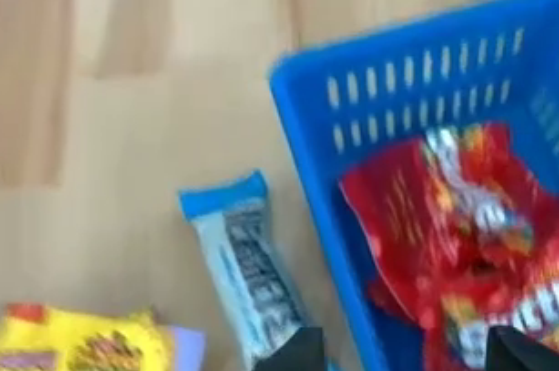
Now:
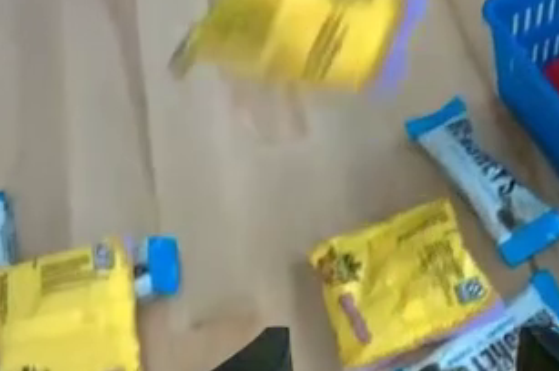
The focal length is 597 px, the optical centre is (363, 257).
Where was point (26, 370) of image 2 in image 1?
out of view
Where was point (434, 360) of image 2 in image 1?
out of view
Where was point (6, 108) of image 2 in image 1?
out of view
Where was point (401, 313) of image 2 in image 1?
out of view
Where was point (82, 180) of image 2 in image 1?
out of view
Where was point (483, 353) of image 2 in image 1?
out of view
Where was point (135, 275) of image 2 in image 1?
out of view
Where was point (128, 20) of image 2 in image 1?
out of view
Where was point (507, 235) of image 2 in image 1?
out of view
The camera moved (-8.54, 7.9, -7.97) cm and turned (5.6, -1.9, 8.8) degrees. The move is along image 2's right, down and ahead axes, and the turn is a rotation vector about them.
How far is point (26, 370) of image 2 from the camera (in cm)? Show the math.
Match in image 1: out of view, so can't triangulate
Estimated depth ~ 25.2 cm
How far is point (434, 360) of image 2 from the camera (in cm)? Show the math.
Match in image 1: out of view, so can't triangulate
Estimated depth ~ 25.9 cm
